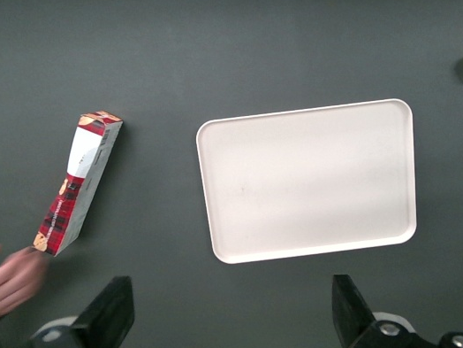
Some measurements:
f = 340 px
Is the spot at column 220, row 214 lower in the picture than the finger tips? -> no
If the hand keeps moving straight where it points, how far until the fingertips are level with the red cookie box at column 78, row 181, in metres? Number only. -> 0.312
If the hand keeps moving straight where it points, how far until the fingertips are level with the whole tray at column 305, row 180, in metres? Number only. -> 0.395
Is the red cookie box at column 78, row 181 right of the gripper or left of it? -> left
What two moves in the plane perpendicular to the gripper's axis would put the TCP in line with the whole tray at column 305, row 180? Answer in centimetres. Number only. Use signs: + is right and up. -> 9.6, -3.5
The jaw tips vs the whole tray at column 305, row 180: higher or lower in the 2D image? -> lower
